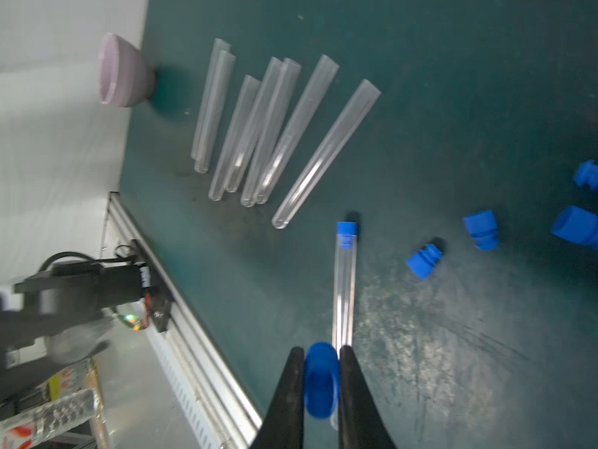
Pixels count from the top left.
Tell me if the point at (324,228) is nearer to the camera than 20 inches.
yep
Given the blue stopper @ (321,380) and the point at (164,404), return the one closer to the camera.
Going with the blue stopper @ (321,380).
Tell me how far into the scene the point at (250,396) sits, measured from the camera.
It's roughly 11.9 inches from the lens.
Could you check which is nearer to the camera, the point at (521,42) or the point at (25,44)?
The point at (521,42), by the look of it.
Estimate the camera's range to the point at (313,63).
9.7 inches, roughly.
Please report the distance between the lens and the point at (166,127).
Approximately 18.5 inches.
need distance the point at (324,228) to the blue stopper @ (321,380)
Around 6.3 inches.
